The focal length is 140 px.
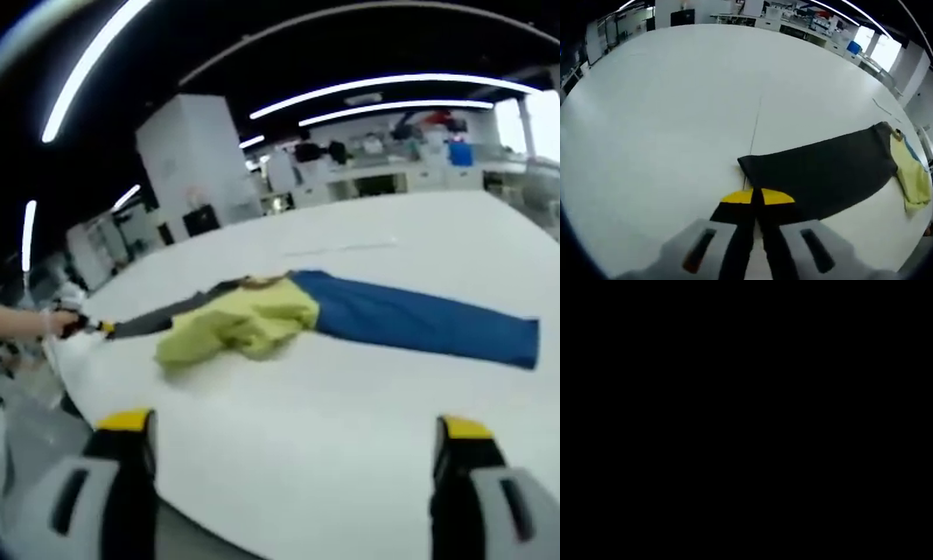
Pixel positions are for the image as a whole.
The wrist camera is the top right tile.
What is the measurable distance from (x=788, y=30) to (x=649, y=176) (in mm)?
3424

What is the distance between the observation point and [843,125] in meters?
0.21

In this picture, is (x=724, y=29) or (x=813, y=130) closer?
(x=813, y=130)

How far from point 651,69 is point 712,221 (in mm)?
366

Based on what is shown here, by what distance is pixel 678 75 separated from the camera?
0.768 ft

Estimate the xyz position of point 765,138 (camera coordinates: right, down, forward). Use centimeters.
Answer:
(2.4, -0.2, 17.0)

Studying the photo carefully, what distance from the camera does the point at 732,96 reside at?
0.21m

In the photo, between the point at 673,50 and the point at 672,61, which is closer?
the point at 672,61

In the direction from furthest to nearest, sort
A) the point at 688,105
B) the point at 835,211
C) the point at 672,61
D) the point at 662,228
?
1. the point at 672,61
2. the point at 688,105
3. the point at 835,211
4. the point at 662,228

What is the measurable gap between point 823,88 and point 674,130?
0.33m

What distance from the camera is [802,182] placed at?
0.14 metres

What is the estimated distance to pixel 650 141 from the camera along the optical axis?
14.5 centimetres

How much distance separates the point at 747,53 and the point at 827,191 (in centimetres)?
38.4

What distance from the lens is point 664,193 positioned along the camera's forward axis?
11.5cm

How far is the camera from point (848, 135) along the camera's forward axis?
0.629 ft

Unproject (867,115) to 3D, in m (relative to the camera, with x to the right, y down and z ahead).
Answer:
(0.332, -0.065, 0.256)

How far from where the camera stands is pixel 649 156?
13.4 centimetres
